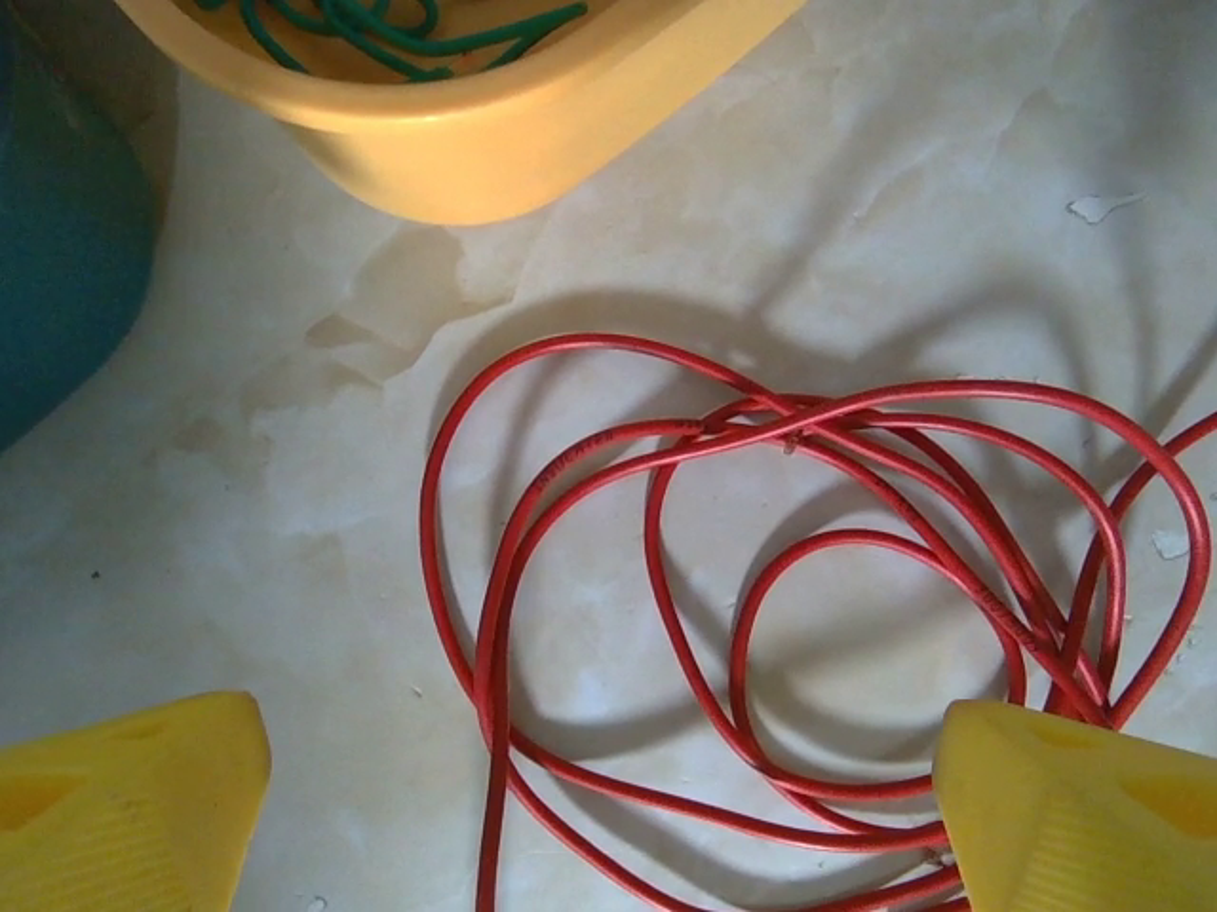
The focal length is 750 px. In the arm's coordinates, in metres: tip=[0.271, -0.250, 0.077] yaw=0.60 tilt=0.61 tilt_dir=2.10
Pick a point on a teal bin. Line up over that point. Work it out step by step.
Teal bin: pixel (78, 213)
Where the gripper would land: (587, 672)
Gap right in the picture ≈ -0.090 m
Gap up in the picture ≈ 0.082 m
Picture right, in the arm's axes = (cos(yaw), sin(yaw)) = (cos(0.60), sin(0.60)) = (0.825, 0.565)
Picture up, in the arm's axes = (-sin(yaw), cos(yaw)) = (-0.565, 0.825)
Move = gap right × picture right + gap up × picture up = -0.090 × (0.825, 0.565) + 0.082 × (-0.565, 0.825) = (-0.121, 0.017) m
Goal = tip + move = (0.271, -0.250) + (-0.121, 0.017) = (0.150, -0.233) m
Length of the move = √((-0.121)² + 0.017²) = 0.122 m
Lined up before the move (within 0.02 m)? 0.122 ≥ 0.02, so no
